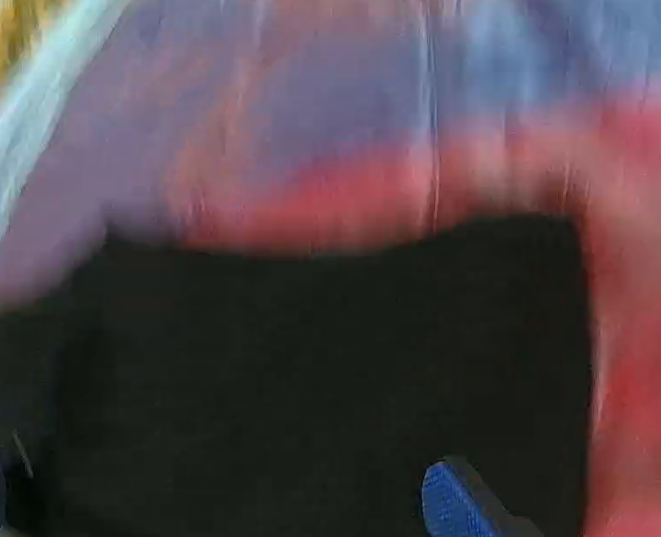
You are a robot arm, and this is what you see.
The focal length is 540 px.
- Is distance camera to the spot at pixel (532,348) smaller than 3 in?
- No.
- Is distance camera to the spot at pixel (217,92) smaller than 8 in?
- No.
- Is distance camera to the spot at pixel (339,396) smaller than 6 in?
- No.
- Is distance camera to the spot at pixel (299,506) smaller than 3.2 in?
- No.
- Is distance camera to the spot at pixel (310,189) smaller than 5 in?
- No.
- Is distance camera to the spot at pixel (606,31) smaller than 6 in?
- No.
